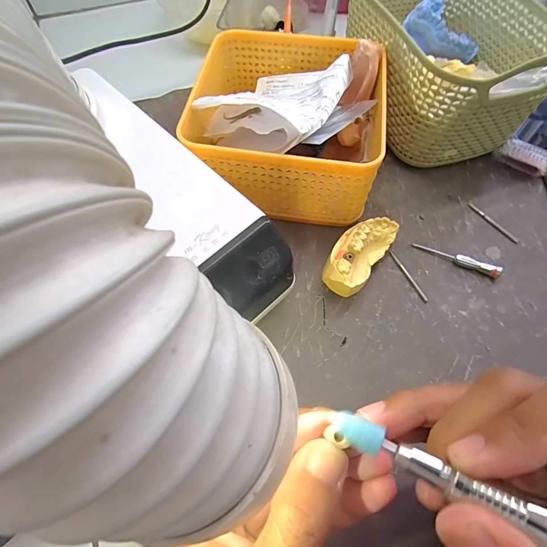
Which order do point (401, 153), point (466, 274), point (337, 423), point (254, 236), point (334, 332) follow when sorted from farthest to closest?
point (401, 153) → point (466, 274) → point (334, 332) → point (254, 236) → point (337, 423)

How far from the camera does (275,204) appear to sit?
248mm

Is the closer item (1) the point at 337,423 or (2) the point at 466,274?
(1) the point at 337,423

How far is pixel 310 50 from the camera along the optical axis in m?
0.271

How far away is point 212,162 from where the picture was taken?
220 mm

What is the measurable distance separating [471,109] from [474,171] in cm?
7.5

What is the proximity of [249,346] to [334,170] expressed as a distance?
0.155 metres

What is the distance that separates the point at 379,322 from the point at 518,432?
0.124 meters

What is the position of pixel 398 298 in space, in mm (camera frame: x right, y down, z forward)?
(85, 17, 233)

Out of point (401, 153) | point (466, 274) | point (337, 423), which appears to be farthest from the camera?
point (401, 153)

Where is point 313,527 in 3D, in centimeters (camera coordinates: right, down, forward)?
(1.3, 8.1, 11.0)

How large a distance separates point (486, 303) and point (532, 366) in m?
0.045

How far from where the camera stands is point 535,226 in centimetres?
26.1

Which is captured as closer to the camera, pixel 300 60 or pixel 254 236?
pixel 254 236

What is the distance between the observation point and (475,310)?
0.230 metres

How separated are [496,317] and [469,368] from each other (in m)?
0.043

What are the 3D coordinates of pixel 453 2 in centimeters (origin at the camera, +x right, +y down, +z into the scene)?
(16.1, -24.2, 30.9)

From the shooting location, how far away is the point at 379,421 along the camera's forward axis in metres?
0.130

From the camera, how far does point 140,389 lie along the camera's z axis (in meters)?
0.054

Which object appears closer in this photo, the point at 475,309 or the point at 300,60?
the point at 475,309

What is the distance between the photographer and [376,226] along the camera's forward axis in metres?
0.233

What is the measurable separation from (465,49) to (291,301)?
0.265 metres

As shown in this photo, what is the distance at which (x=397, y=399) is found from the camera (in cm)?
13.5
